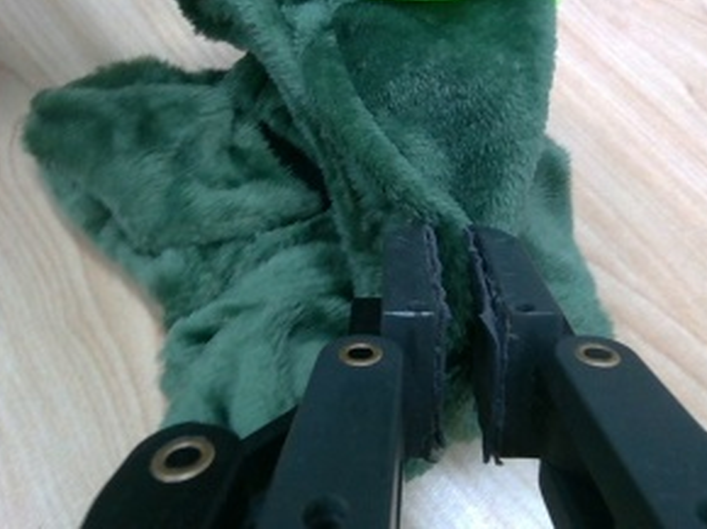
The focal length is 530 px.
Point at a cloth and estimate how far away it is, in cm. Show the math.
Location: (237, 174)
Edge pixels: (89, 233), (563, 157)
Span in the image = √((563 - 89)² + (233 - 157)²) = 480 px
True span ≈ 14.3 cm
Depth = focal length · true span / span in the image = 530 · 14.3 / 480 = 15.8 cm
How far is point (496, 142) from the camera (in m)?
0.11
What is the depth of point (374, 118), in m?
0.11
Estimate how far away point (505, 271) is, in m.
0.08
